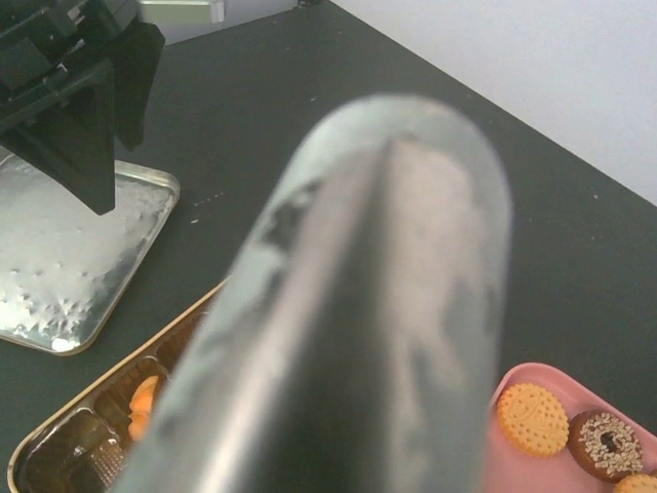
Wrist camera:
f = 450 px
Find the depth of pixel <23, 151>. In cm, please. 20.8
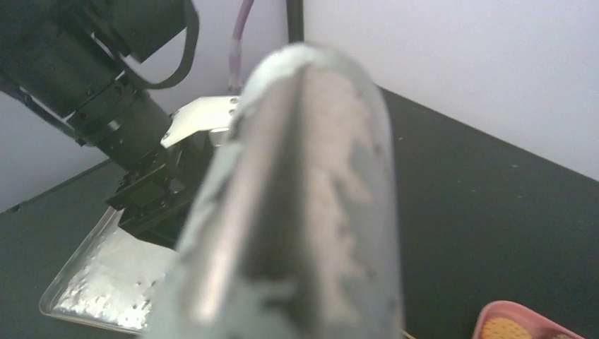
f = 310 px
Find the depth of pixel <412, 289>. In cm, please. 34.4
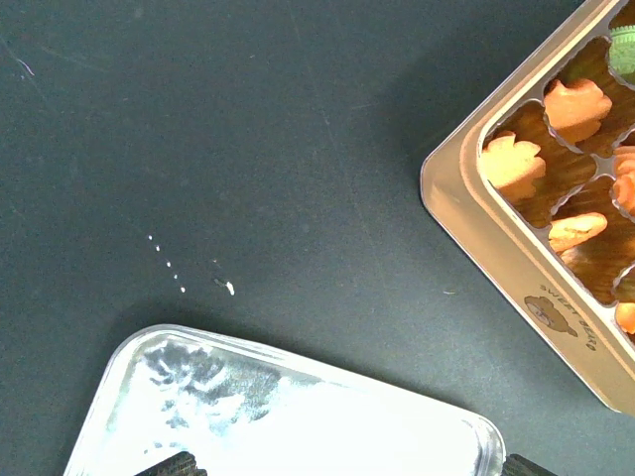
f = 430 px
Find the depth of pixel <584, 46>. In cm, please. 17.1
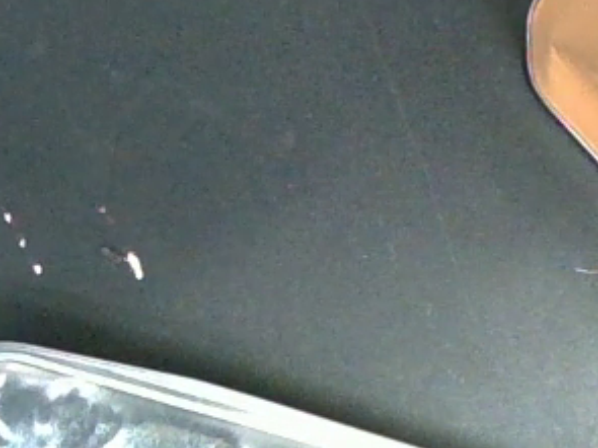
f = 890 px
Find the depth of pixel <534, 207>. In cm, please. 20.6
